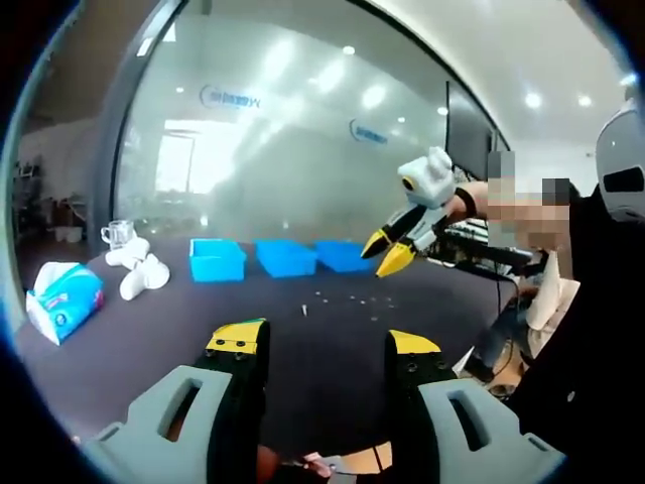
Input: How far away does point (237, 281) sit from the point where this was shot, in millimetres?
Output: Its depth is about 403 millimetres.
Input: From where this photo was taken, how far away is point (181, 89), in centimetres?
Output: Estimated at 49.4 centimetres.
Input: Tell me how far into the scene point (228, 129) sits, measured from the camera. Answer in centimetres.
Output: About 63.1 centimetres.
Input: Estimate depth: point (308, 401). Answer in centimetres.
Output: Estimated at 15.1 centimetres.
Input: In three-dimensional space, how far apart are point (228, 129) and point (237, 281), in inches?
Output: Straight line: 21.4 inches.
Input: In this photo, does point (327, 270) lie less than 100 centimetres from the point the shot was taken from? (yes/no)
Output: Yes
